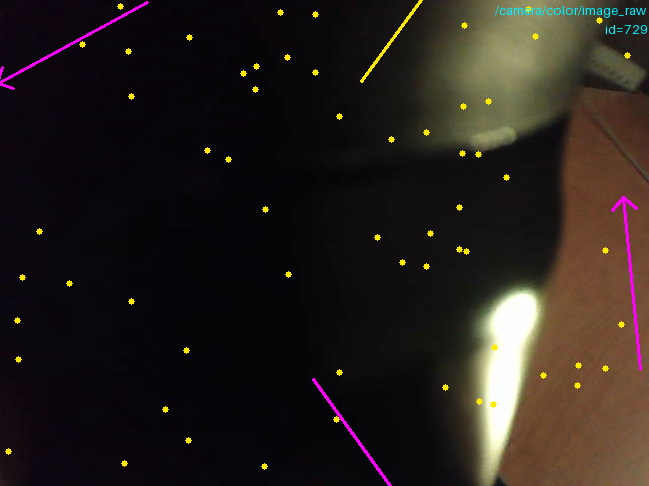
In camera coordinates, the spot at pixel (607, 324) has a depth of 479mm.
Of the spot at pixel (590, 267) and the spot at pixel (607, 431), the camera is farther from the spot at pixel (590, 267).
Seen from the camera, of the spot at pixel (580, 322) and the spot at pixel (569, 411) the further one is the spot at pixel (580, 322).
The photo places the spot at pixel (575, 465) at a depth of 330mm.
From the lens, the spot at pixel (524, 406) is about 334mm away.
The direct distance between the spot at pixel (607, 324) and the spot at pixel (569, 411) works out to 162mm.
